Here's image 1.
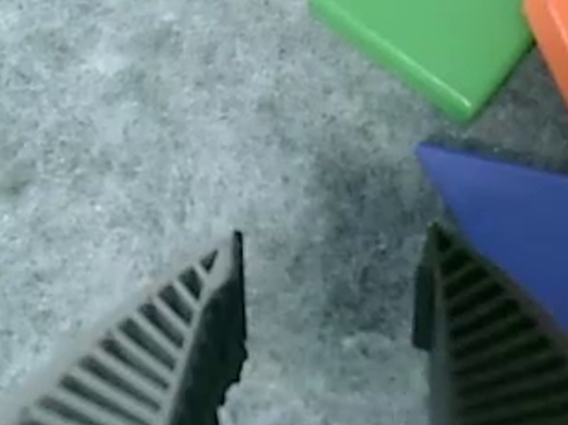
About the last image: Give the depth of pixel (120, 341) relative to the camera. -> 10.2 cm
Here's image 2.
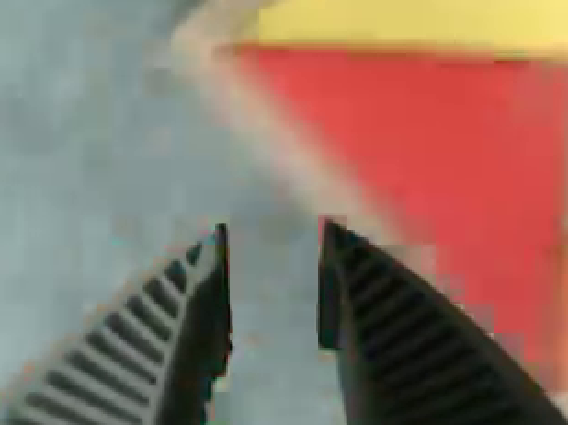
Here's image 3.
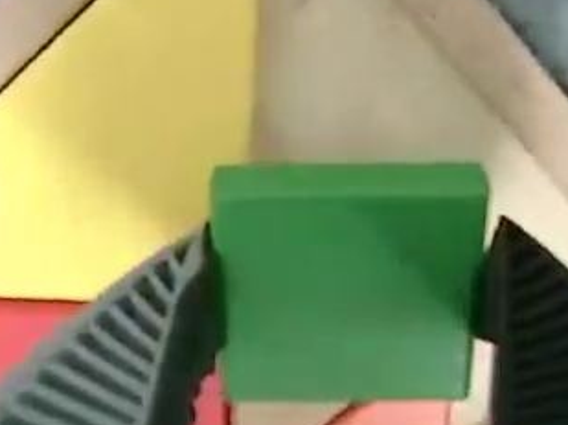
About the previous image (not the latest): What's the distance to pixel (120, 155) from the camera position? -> 17.5 cm
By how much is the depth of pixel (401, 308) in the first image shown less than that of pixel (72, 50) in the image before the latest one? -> 2.9 cm
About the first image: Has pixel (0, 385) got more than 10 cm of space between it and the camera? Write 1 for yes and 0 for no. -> 1
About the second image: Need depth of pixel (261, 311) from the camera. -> 18.3 cm
